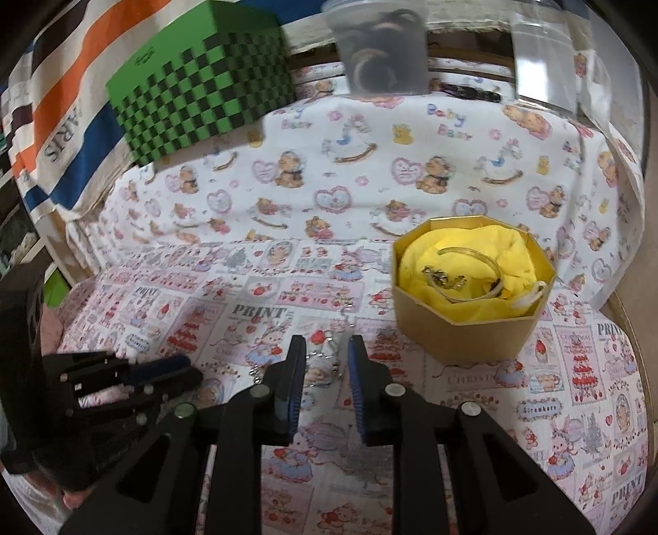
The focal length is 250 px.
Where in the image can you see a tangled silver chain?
[329, 362]

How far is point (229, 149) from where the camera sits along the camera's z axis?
212 mm

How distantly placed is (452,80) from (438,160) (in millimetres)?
132

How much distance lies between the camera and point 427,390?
13.6 cm

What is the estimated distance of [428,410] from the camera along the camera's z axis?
0.067m

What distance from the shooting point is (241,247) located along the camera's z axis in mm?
290

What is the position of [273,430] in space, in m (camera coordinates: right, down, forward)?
(-0.016, 0.047, 0.066)

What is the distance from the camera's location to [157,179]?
254 mm

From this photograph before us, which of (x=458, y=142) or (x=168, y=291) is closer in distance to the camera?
(x=458, y=142)

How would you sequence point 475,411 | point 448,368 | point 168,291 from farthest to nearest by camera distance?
point 168,291
point 448,368
point 475,411

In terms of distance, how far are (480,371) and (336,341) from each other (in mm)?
103

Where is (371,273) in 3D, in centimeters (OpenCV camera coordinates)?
(4.0, -0.4, 22.4)

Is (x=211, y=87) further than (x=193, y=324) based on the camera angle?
No

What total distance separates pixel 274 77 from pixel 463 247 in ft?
0.819

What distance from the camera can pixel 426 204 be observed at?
0.698ft

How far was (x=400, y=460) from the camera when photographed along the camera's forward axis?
4.9 centimetres

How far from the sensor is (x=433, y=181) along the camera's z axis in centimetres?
19.5

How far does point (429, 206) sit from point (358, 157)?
3.09 inches
